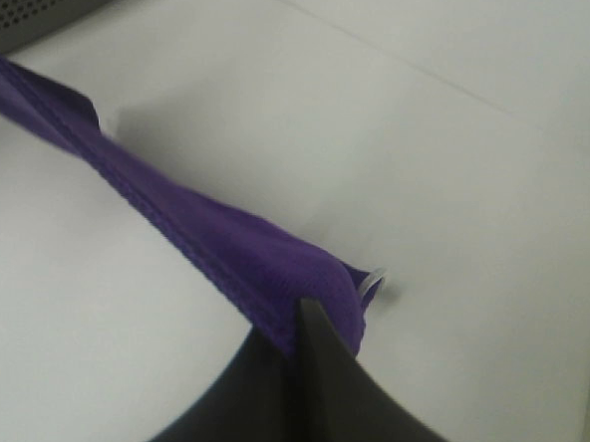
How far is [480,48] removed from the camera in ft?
1.57

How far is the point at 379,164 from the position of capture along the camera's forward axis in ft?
1.46

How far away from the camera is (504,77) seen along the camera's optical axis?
0.47 meters

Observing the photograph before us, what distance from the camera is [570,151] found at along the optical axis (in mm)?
443

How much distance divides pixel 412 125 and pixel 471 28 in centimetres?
12.2

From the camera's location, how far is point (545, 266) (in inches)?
16.30

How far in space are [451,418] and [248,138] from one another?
0.908ft

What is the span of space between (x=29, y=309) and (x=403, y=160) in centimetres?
32.4

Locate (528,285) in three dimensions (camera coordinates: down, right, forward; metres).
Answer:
(0.052, 0.188, 0.409)

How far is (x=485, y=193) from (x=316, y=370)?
0.39 m

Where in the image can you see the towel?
(169,206)

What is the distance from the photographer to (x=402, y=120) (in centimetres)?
45.6

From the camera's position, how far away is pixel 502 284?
1.344 feet

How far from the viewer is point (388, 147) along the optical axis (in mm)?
448

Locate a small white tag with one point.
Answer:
(373, 281)

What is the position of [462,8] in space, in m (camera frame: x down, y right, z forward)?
(-0.209, 0.164, 0.490)
